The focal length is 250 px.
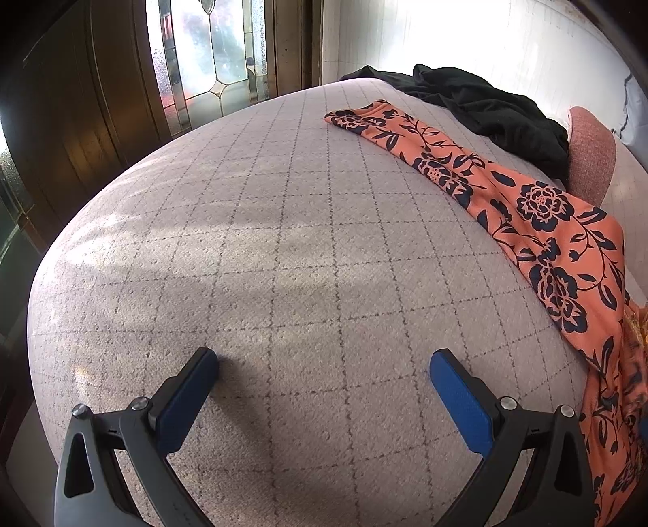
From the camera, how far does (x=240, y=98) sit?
0.588 metres

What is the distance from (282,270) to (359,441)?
8.6 cm

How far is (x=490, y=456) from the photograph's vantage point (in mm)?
42

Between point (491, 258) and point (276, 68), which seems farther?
point (276, 68)

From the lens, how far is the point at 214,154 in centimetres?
20.1

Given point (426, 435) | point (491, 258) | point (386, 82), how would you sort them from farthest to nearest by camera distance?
point (386, 82)
point (491, 258)
point (426, 435)

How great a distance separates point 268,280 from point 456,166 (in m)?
0.214

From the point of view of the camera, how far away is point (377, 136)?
0.735ft

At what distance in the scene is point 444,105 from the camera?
1.101 feet

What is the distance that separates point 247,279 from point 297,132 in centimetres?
18.9

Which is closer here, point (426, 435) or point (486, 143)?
point (426, 435)

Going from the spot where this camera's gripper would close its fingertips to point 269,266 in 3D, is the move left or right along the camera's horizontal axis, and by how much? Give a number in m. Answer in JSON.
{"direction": "left", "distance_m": 0.027}

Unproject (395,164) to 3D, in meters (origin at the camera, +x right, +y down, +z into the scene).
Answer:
(0.063, -0.099, 0.195)

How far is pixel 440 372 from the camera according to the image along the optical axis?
8.9 cm

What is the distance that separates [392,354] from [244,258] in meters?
0.088

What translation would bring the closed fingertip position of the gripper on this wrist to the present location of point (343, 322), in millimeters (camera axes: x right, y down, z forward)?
(9, -15, -21)

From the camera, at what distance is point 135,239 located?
0.137 metres

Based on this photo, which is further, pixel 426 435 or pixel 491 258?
pixel 491 258

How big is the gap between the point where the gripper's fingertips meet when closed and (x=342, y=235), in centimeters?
6.1

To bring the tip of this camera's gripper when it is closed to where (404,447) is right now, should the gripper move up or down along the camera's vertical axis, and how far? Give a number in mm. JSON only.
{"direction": "down", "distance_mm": 30}

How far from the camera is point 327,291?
117mm

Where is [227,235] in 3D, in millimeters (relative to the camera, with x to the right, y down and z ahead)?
(-57, -25, 138)

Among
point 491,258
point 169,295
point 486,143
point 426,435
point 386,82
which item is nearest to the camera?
point 426,435

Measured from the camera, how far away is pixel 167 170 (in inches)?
7.45

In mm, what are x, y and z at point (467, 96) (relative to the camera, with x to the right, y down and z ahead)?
(261, -329, 304)

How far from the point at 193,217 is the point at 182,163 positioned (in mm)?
97

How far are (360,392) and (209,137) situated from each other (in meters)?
0.286
